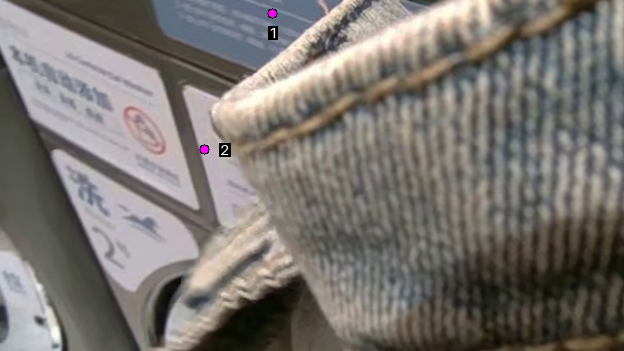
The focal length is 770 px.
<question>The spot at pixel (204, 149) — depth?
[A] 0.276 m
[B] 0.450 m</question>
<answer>B</answer>
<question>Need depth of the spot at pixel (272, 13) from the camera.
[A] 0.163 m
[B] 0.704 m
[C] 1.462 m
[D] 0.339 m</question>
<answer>D</answer>
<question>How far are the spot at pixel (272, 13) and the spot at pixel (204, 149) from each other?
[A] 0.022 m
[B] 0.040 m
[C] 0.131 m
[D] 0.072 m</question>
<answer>C</answer>
